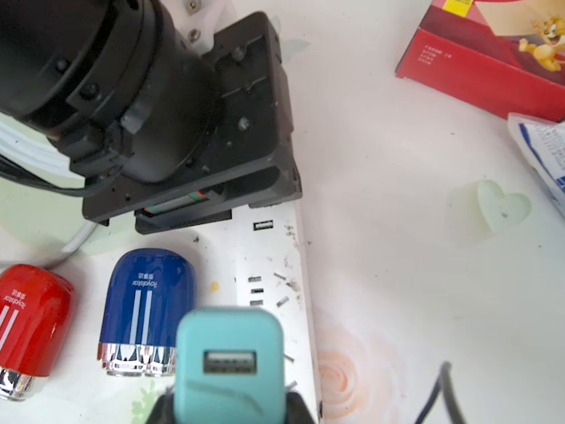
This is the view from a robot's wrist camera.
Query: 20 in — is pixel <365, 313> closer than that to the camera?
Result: Yes
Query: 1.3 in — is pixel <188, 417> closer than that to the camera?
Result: No
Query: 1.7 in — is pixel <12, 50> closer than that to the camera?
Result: No
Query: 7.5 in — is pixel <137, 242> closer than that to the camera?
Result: No
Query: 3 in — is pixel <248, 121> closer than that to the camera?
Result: No
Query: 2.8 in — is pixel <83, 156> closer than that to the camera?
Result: No
